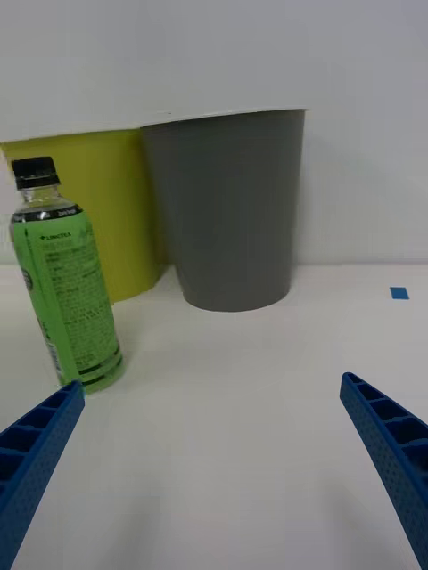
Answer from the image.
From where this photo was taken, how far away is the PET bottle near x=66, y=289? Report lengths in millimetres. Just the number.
284

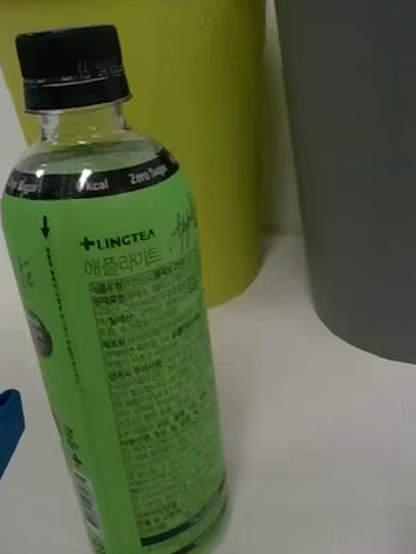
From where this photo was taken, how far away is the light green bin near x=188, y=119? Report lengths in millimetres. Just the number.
328

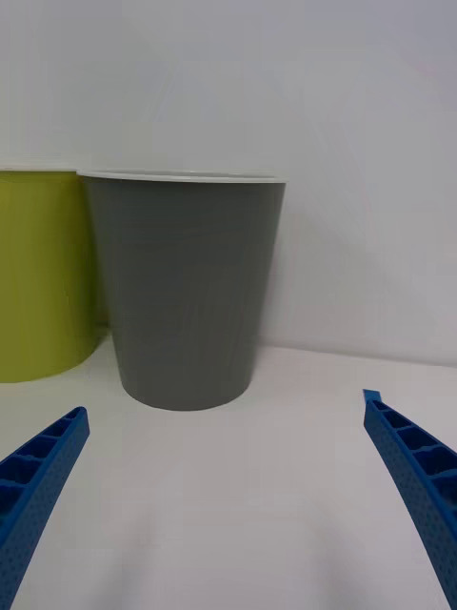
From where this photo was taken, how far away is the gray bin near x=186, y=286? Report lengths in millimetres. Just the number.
327

